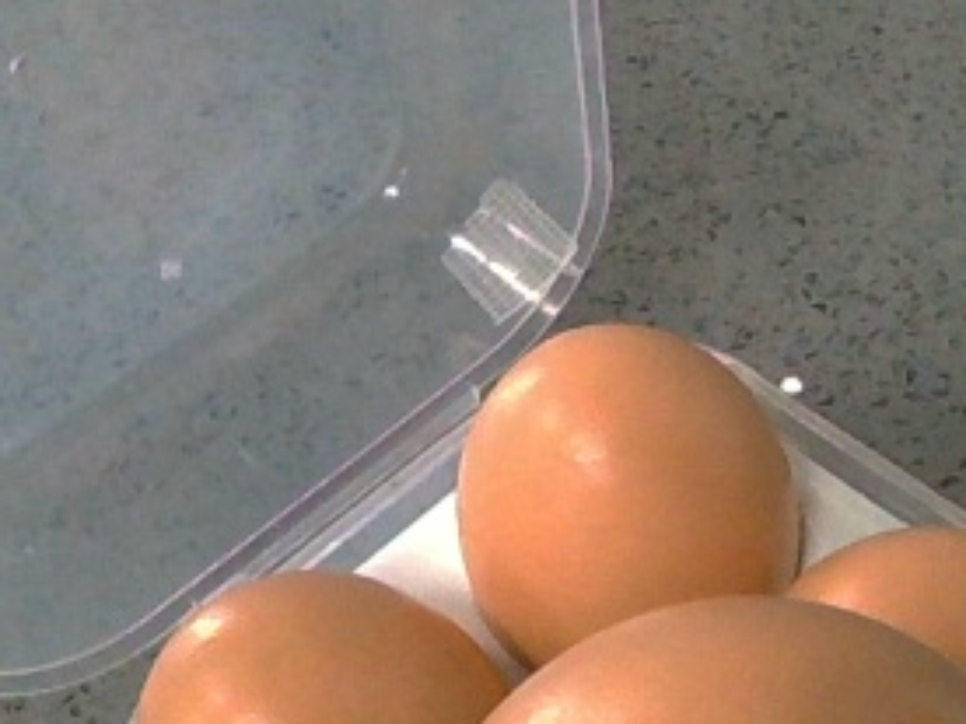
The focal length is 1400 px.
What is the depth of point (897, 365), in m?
0.23
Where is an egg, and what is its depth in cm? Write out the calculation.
Location: (621, 480)
Edge pixels: (459, 527), (770, 431)
Apparent size = sqrt((770 - 459)^2 + (527 - 431)^2) = 325 px
True size: about 3.8 cm
Depth = focal length * true size / apparent size = 1400 * 3.8 / 325 = 16.4 cm
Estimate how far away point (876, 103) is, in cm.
27.4
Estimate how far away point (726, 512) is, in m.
0.15
